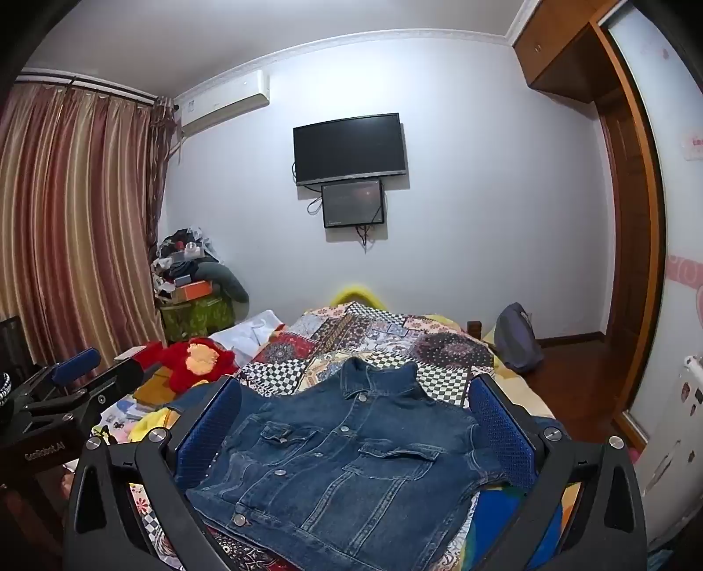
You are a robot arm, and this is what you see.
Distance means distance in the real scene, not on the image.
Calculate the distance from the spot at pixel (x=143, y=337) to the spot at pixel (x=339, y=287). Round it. 1.5 meters
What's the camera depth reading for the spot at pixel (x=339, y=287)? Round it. 1.9 meters
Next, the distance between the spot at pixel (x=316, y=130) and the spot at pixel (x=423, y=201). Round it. 0.9 meters
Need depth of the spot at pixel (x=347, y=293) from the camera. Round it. 1.9 meters
